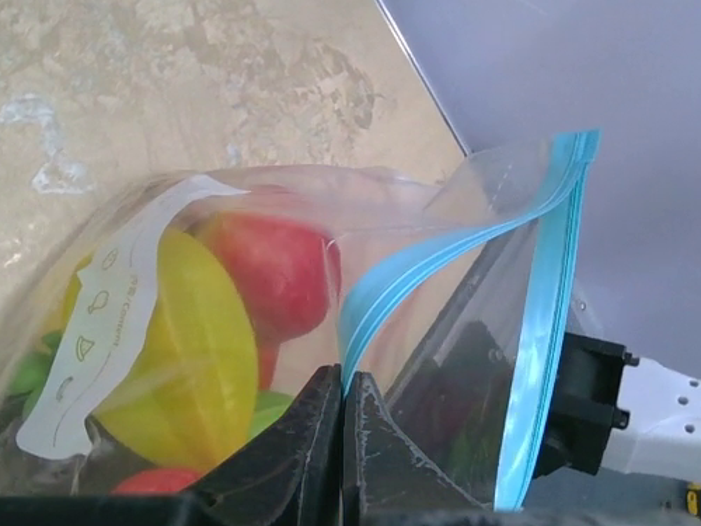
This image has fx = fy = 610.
Q: For this photo, is point (439, 24) or point (42, 333) closer to the camera? Reply in plain English.
A: Point (42, 333) is in front.
Q: How far into the scene is point (676, 446), counting from the camera? Measure in centimeters. Reply in plain English.
A: Estimated at 34.3 centimetres.
Q: Can you tell how far point (348, 129) is from the camera? Measure in centimeters. Reply in plain English.
A: 50.1 centimetres from the camera.
Q: camera to point (561, 70) distance pls
Measure in centimeters. Reply in plain English.
A: 57.4 centimetres, roughly.
Q: Point (640, 379) — depth? Measure in centimeters. Reply in plain English.
A: It's 36.8 centimetres away.
Q: Could you work out the distance between point (610, 170) and point (439, 24)? Measure in centimeters. Reply in plain English.
A: Estimated: 22.7 centimetres.
